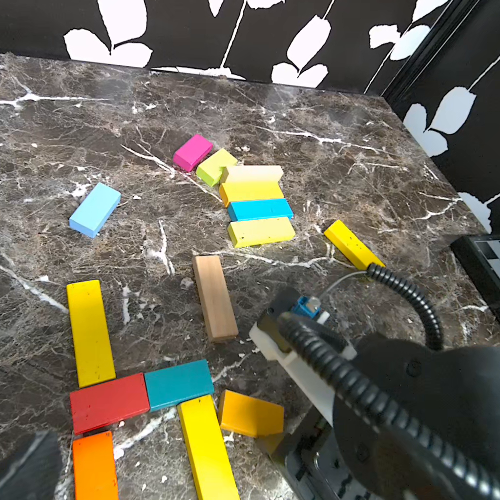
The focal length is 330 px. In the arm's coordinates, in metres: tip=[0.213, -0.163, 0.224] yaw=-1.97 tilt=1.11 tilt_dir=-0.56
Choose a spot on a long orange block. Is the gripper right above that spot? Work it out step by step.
Long orange block: at (98, 495)
Going straight down, the gripper lands at: (131, 482)
Offset right in the image ≈ -0.024 m
Offset up in the image ≈ -0.008 m
Image right, in the arm's axes = (cos(yaw), sin(yaw)) = (cos(-1.97), sin(-1.97)) = (-0.389, -0.921)
Image up, in the arm's axes = (-sin(yaw), cos(yaw)) = (0.921, -0.389)
Move = offset right × image right + offset up × image up = -0.024 × (-0.389, -0.921) + (-0.008) × (0.921, -0.389) = (0.002, 0.025) m
Goal = tip + move = (0.213, -0.163) + (0.002, 0.025) = (0.215, -0.138) m
Distance to move = √(0.002² + 0.025²) = 0.025 m
Lined up (within 0.02 m)? 0.025 ≥ 0.02, so no
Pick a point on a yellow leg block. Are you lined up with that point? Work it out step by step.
Yellow leg block: at (210, 463)
Going straight down, the gripper lands at: (131, 482)
Offset right in the image ≈ 0.062 m
Offset up in the image ≈ 0.012 m
Image right, in the arm's axes = (cos(yaw), sin(yaw)) = (cos(-1.97), sin(-1.97)) = (-0.389, -0.921)
Image up, in the arm's axes = (-sin(yaw), cos(yaw)) = (0.921, -0.389)
Move = offset right × image right + offset up × image up = 0.062 × (-0.389, -0.921) + 0.012 × (0.921, -0.389) = (-0.013, -0.062) m
Goal = tip + move = (0.213, -0.163) + (-0.013, -0.062) = (0.200, -0.225) m
Distance to move = √((-0.013)² + (-0.062)²) = 0.063 m
Lined up (within 0.02 m)? 0.063 ≥ 0.02, so no
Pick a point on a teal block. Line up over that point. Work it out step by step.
Teal block: at (178, 383)
Going straight down, the gripper lands at: (131, 482)
Offset right in the image ≈ 0.031 m
Offset up in the image ≈ 0.071 m
Image right, in the arm's axes = (cos(yaw), sin(yaw)) = (cos(-1.97), sin(-1.97)) = (-0.389, -0.921)
Image up, in the arm's axes = (-sin(yaw), cos(yaw)) = (0.921, -0.389)
Move = offset right × image right + offset up × image up = 0.031 × (-0.389, -0.921) + 0.071 × (0.921, -0.389) = (0.053, -0.056) m
Goal = tip + move = (0.213, -0.163) + (0.053, -0.056) = (0.266, -0.219) m
Distance to move = √(0.053² + (-0.056)²) = 0.077 m
Already lined up (within 0.02 m)? 0.077 ≥ 0.02, so no
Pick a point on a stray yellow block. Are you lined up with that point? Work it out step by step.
Stray yellow block: at (352, 243)
Going straight down, the gripper lands at: (131, 482)
Offset right in the image ≈ 0.269 m
Offset up in the image ≈ 0.268 m
Image right, in the arm's axes = (cos(yaw), sin(yaw)) = (cos(-1.97), sin(-1.97)) = (-0.389, -0.921)
Image up, in the arm's axes = (-sin(yaw), cos(yaw)) = (0.921, -0.389)
Move = offset right × image right + offset up × image up = 0.269 × (-0.389, -0.921) + 0.268 × (0.921, -0.389) = (0.142, -0.352) m
Goal = tip + move = (0.213, -0.163) + (0.142, -0.352) = (0.355, -0.515) m
Distance to move = √(0.142² + (-0.352)²) = 0.380 m
Lined up (within 0.02 m)? 0.380 ≥ 0.02, so no
